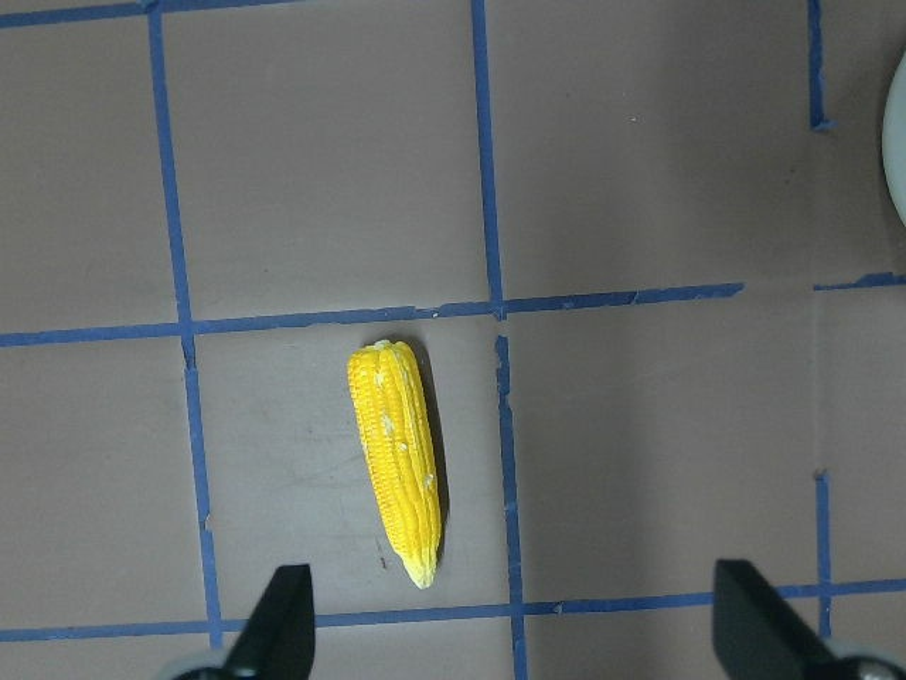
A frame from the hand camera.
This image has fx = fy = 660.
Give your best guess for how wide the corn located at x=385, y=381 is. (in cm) Close to 4.7 centimetres.
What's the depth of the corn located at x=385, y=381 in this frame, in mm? Looks like 459 millimetres.
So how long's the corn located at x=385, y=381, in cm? Probably 18.5 centimetres.
